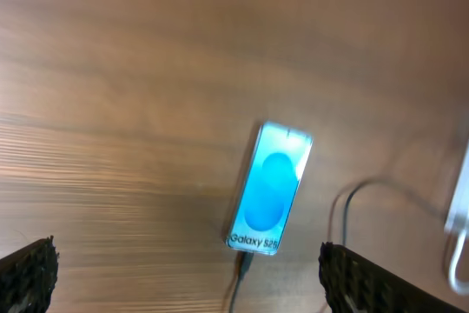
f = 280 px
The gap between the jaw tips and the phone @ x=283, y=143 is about ten inches.
